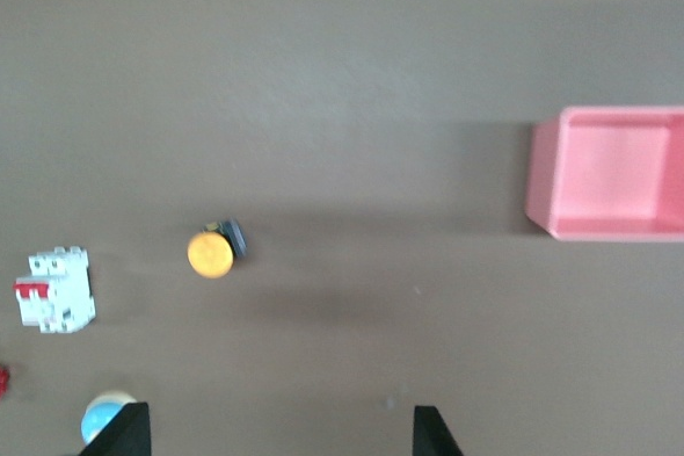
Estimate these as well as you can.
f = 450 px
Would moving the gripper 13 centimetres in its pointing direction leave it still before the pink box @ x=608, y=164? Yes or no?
yes
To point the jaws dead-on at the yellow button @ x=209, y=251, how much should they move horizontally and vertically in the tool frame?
Move 7.9 centimetres left and 3.5 centimetres up.
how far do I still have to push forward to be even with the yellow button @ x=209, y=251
The yellow button @ x=209, y=251: 23.1 centimetres.
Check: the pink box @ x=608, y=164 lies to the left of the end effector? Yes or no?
no
